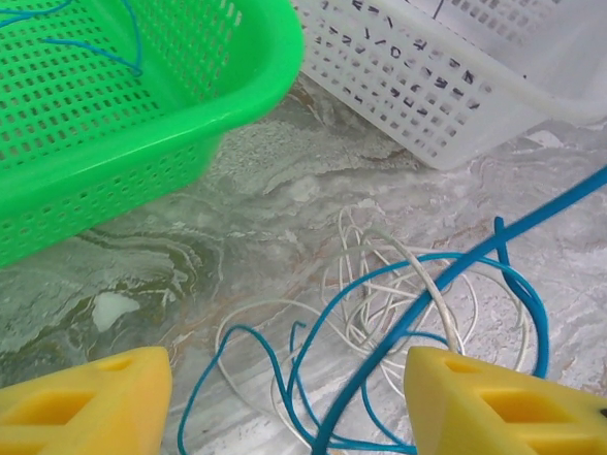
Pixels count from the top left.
Does the left side of the frame lie nearer to the green basket at (135, 139) than the right side does? -> Yes
Starting from the middle of the photo, should the arm slide left or right to avoid the green basket at (135, 139)? -> Right
If the gripper is at the image centre, which way, left or right, must it move in the image to get away from the white basket at (509, 57)? -> Left
